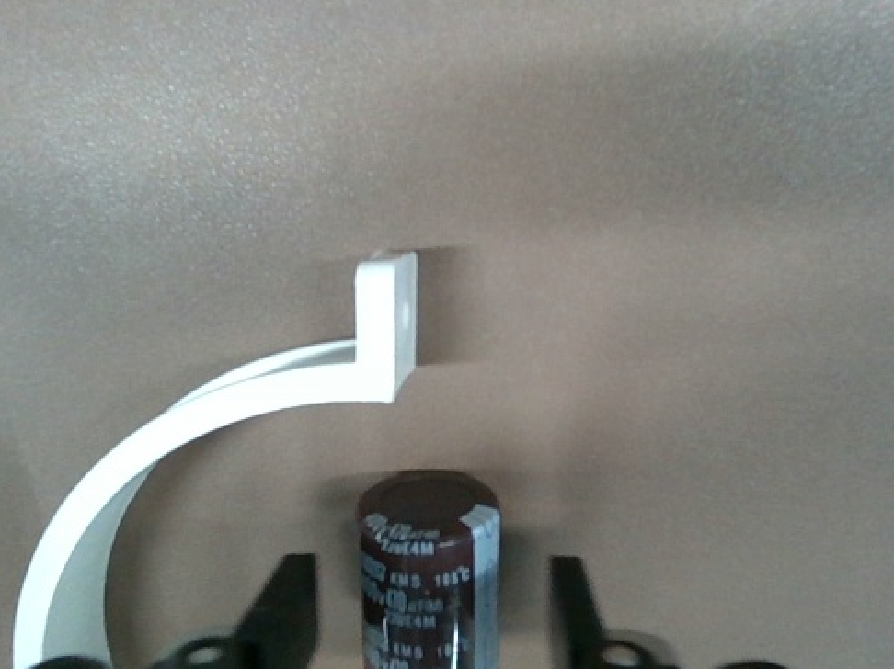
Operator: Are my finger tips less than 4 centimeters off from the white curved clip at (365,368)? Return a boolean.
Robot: false
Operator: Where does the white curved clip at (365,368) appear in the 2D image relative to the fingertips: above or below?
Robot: In the 2D image, the white curved clip at (365,368) is above the fingertips.
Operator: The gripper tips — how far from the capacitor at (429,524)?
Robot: I'd put it at 39 millimeters.
